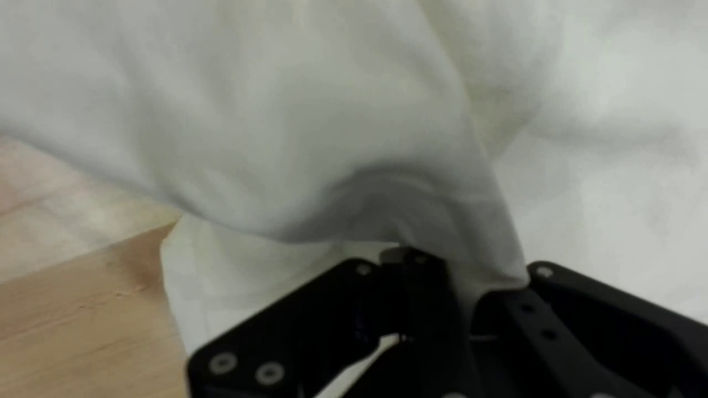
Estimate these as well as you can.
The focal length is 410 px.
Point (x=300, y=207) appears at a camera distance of 15.5 centimeters.
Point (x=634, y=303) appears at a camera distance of 10.5 centimeters.
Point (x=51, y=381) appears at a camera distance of 20.7 centimeters.
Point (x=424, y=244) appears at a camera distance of 13.3 centimeters.
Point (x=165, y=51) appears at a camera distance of 14.2 centimeters.
